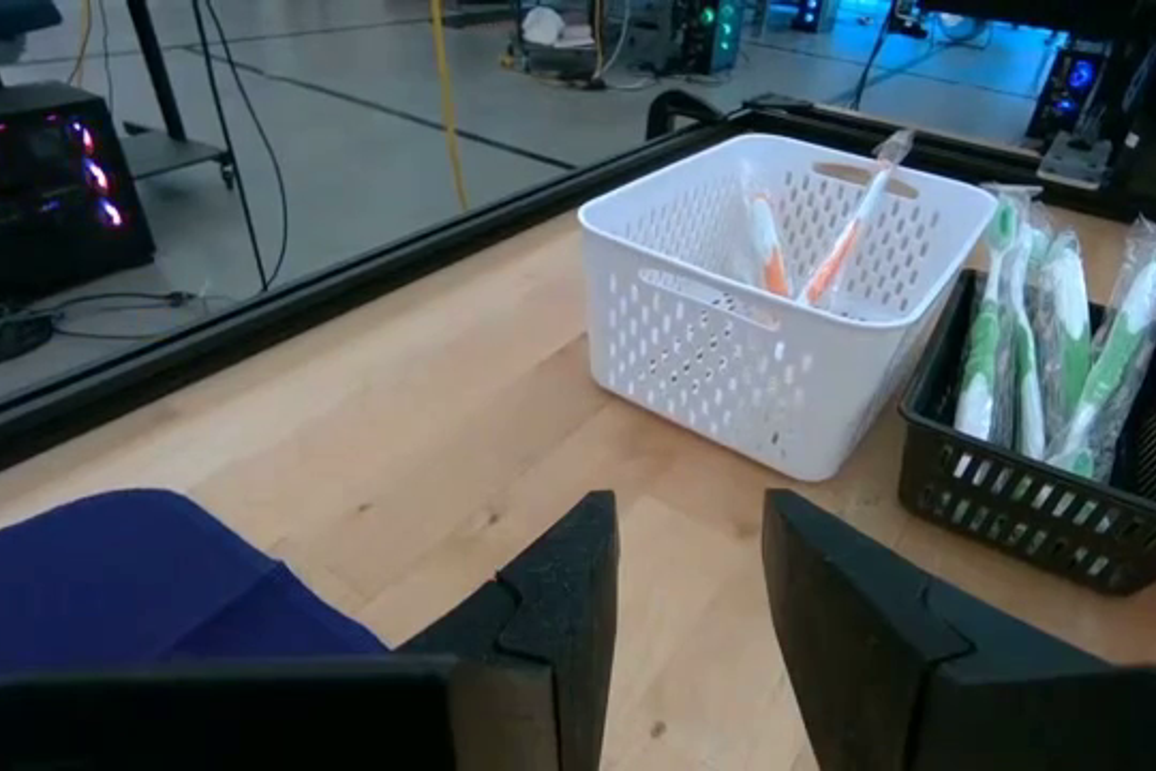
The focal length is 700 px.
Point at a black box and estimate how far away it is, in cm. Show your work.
Location: (18, 163)
Edges: (21, 87), (50, 293)
Apparent size = sqrt((50 - 21)^2 + (293 - 87)^2) = 208 px
Actual size: about 56.0 cm
Depth = focal length * actual size / apparent size = 700 * 56.0 / 208 = 188.5 cm
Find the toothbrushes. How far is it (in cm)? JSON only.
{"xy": [985, 341], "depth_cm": 31.0}
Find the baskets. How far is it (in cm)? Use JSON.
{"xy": [726, 322], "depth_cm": 26.4}
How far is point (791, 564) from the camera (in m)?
0.091
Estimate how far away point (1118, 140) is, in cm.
64.4
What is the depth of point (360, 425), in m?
0.307
